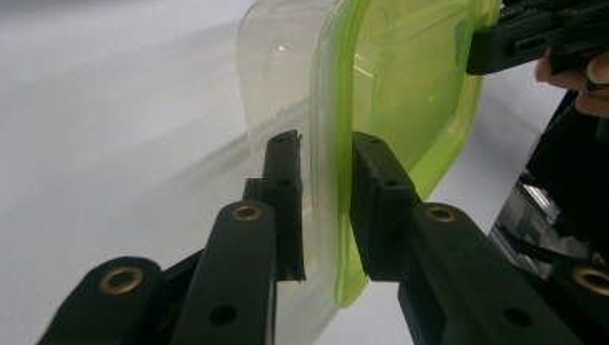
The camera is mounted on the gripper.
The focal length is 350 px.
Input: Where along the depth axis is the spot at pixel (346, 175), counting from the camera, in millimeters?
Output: It's about 103 mm away.
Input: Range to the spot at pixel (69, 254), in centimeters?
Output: 11.9 cm.
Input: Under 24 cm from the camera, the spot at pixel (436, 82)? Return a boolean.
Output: True
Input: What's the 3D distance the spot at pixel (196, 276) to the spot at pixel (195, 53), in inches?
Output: Looks like 5.9 in.
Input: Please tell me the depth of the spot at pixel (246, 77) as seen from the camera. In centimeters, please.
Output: Close to 18.9 cm.
